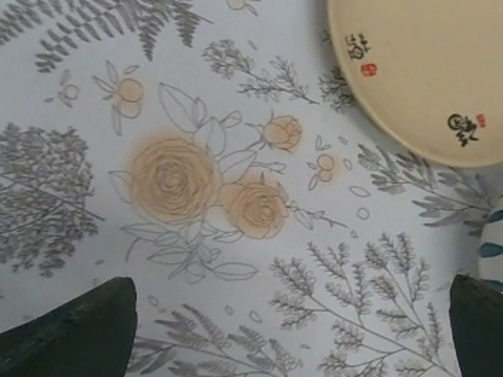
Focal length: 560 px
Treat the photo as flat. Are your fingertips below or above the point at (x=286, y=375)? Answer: Above.
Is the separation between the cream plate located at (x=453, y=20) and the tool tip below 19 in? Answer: Yes.
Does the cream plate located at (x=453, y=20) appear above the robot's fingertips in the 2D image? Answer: Yes.
